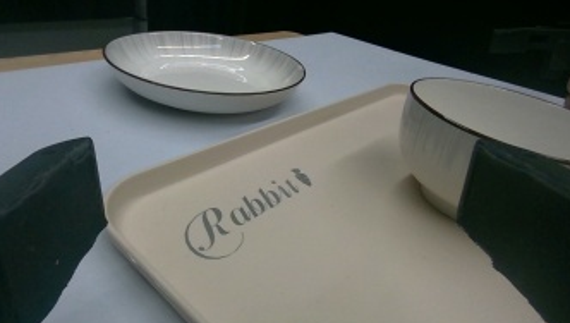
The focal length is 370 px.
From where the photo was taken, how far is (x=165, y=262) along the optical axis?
16.1 cm

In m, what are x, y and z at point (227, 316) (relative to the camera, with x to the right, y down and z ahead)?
(-0.023, 0.061, 0.144)

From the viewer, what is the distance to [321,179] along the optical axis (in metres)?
0.247

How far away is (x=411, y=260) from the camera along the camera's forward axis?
0.195 metres

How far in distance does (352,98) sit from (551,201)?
0.302 m

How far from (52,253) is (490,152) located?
0.089m

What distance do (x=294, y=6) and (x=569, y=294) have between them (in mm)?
1294

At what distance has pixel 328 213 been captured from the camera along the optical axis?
21.6cm

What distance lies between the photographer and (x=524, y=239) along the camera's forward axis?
0.075 m

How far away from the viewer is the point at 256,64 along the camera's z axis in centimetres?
39.8

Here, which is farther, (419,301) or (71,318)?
(419,301)

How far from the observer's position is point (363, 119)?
35.2 cm

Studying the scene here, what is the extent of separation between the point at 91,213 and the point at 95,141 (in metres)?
0.185

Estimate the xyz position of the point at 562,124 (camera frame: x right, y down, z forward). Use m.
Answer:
(0.171, -0.023, 0.245)

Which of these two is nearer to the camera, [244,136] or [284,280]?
[284,280]

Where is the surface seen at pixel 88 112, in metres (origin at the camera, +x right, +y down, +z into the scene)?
(-0.150, -0.038, 0.273)

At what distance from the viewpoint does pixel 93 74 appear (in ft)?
1.122

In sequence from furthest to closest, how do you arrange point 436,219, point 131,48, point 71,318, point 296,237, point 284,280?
point 131,48 > point 436,219 > point 296,237 > point 284,280 > point 71,318

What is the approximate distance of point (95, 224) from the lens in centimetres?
7.7

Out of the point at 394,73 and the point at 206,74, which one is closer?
the point at 206,74

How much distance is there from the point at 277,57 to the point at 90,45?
1578 millimetres

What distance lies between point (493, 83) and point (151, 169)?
0.519 m

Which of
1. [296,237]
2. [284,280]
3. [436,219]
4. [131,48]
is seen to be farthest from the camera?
[131,48]
